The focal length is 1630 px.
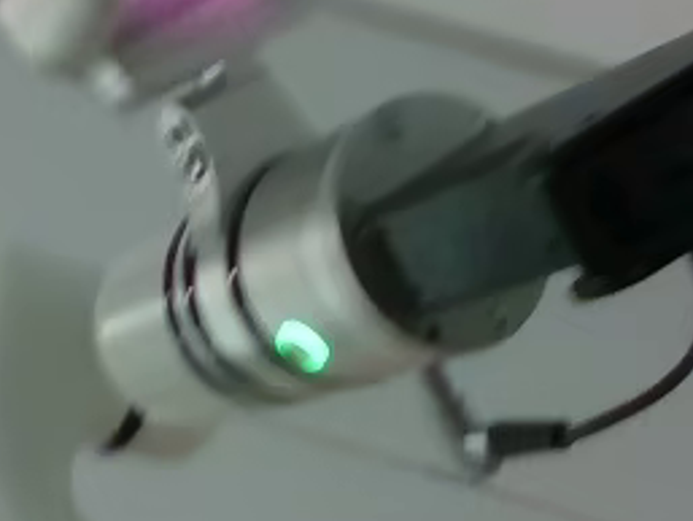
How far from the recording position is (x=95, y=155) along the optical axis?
108.3 cm

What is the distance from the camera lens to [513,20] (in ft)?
3.539

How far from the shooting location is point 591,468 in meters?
1.081

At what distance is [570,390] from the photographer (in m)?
1.096

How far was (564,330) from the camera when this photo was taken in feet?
3.615

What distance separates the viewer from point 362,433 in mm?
1083

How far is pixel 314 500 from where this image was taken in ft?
3.563

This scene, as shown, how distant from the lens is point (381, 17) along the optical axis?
1096 mm
